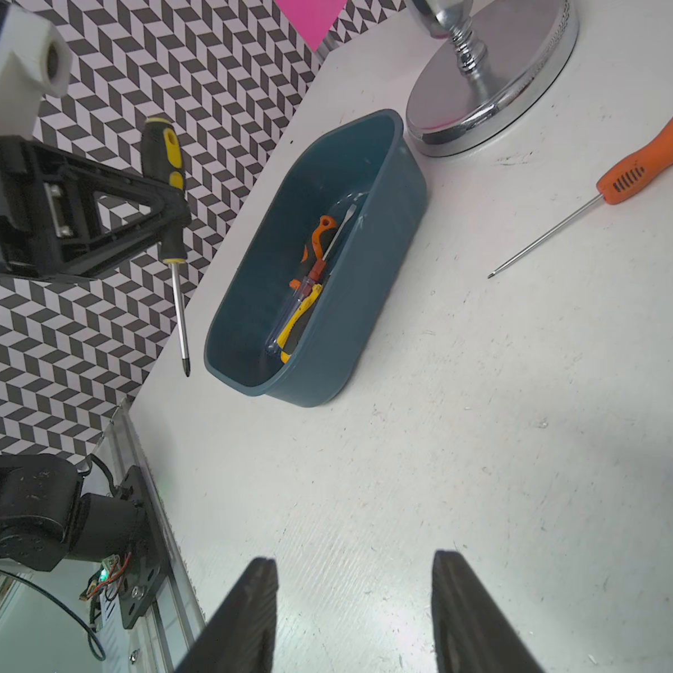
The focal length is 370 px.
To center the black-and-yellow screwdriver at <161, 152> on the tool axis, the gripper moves 4.5 inches left and 3.4 inches up.
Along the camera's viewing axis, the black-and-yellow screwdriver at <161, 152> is 10.0 inches out.
